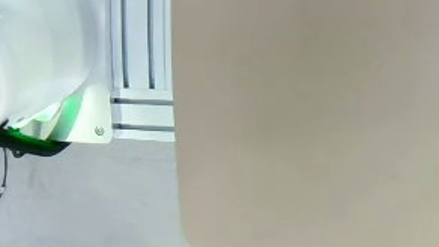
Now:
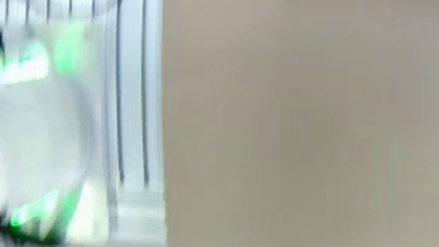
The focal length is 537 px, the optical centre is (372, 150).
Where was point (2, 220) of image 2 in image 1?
[2, 128]
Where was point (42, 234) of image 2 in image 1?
[43, 136]
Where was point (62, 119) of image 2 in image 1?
[65, 25]
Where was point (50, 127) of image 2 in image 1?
[52, 34]
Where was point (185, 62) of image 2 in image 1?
out of view
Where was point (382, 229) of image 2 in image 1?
[395, 143]
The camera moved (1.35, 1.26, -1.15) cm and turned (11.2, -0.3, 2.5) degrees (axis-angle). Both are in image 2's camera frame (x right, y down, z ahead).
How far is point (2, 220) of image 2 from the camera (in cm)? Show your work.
Same point in image 1: (2, 128)
Lens distortion: too large to triangulate
Estimated depth ≈ 48.3 cm
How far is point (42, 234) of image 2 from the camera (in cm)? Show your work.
Same point in image 1: (43, 136)
Lens distortion: too large to triangulate
Estimated depth ≈ 51.7 cm
